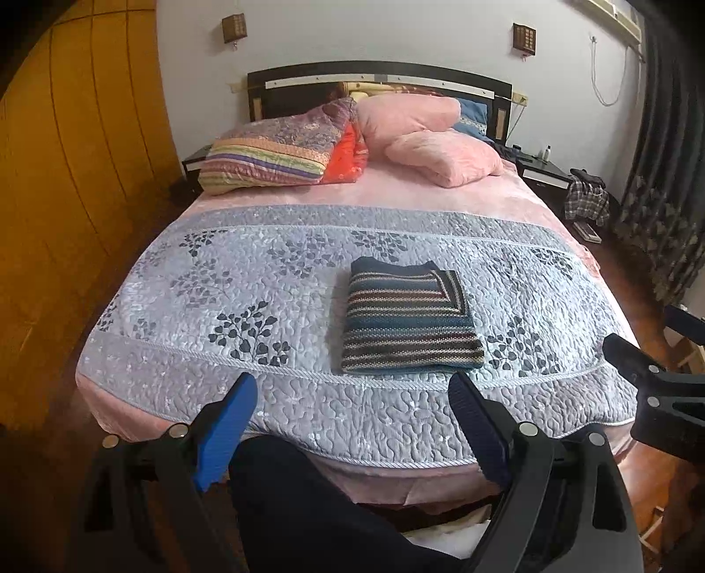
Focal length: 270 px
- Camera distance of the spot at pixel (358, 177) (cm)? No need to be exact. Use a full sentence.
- The camera sees the spot at pixel (358, 177) at a depth of 106 centimetres.
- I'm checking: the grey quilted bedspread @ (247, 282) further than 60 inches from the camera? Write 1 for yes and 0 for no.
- 0
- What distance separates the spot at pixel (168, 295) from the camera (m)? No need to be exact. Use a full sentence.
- The spot at pixel (168, 295) has a depth from the camera of 0.62 metres.
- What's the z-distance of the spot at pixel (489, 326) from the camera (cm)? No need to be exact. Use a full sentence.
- From where the picture was taken, the spot at pixel (489, 326) is about 54 centimetres away.
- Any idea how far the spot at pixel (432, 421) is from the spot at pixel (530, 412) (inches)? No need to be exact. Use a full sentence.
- The Euclidean distance from the spot at pixel (432, 421) to the spot at pixel (530, 412) measures 8 inches.
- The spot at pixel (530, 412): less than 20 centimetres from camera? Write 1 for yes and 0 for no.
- 0
